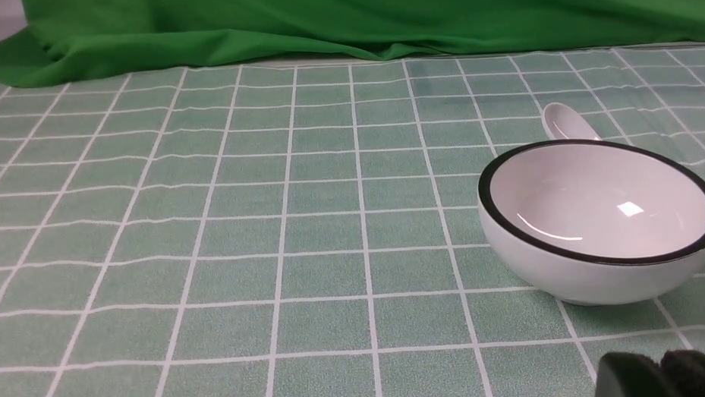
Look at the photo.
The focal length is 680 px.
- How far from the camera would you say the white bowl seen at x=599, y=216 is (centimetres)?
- 36 centimetres, roughly.
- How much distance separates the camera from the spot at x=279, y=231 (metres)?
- 0.41 metres, roughly.
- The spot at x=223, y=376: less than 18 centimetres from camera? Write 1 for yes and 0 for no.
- 0
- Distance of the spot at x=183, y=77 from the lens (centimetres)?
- Its depth is about 61 centimetres.
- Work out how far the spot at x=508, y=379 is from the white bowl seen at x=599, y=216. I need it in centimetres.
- Roughly 11 centimetres.
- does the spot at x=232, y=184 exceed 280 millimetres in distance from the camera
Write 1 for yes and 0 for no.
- 1
